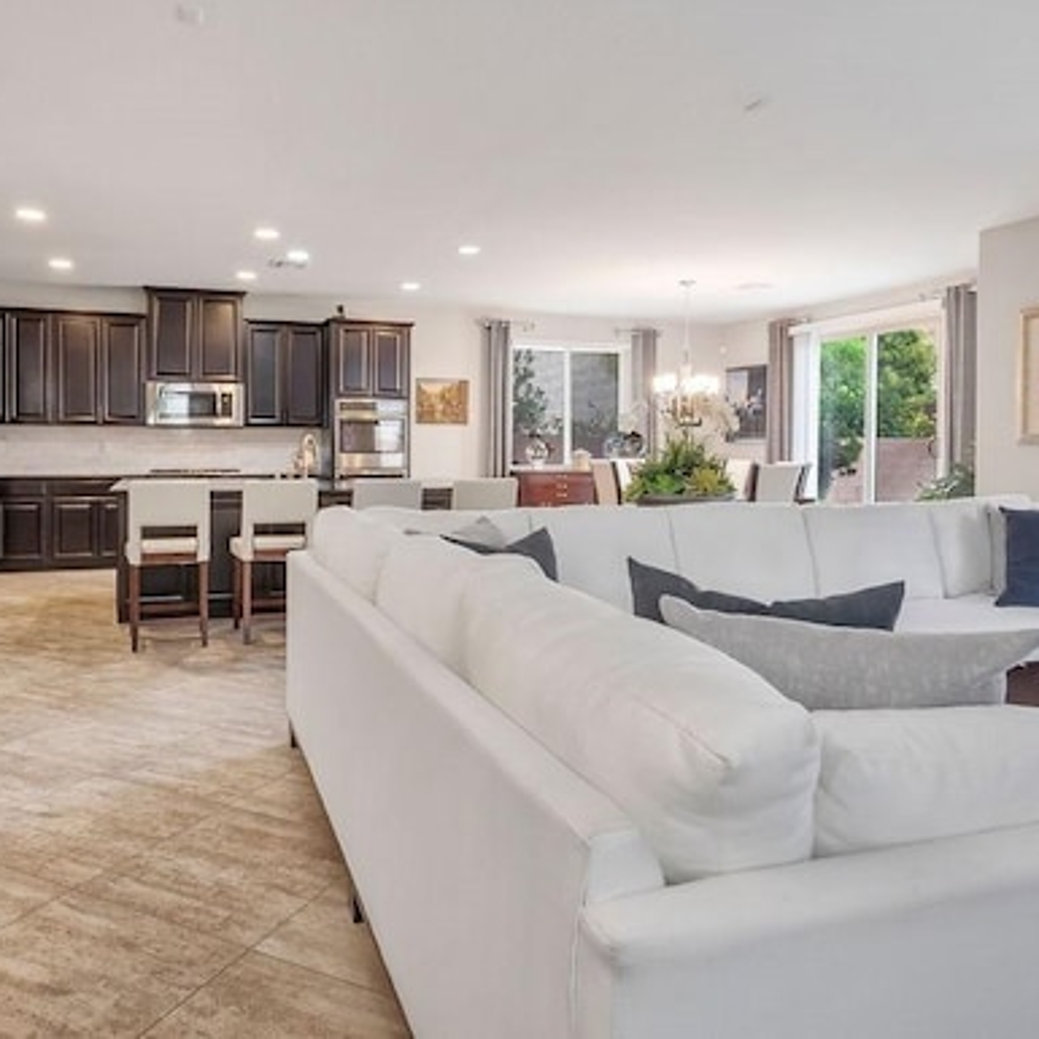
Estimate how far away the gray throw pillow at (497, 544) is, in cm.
291.2
